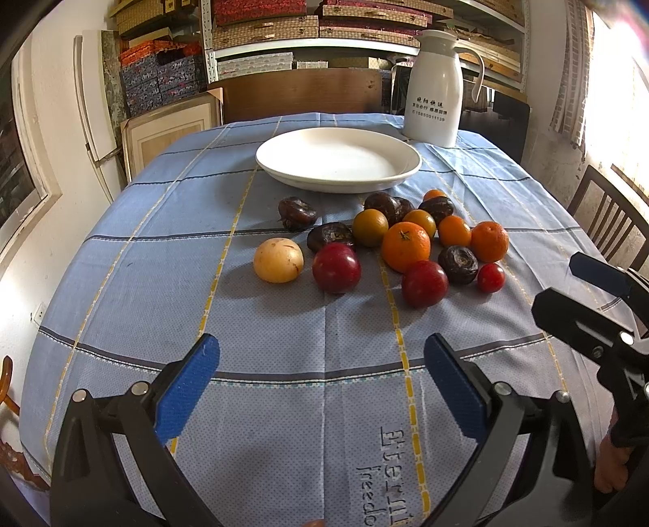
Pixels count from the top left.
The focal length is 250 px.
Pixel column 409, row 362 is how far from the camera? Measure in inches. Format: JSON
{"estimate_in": 6}
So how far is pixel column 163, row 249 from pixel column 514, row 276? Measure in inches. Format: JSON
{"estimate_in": 16}
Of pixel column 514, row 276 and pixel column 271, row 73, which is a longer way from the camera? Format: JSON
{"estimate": "pixel column 271, row 73"}
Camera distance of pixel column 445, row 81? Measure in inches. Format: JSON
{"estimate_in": 15}
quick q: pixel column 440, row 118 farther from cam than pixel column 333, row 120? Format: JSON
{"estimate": false}
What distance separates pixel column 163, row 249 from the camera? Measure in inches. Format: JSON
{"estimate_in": 10}
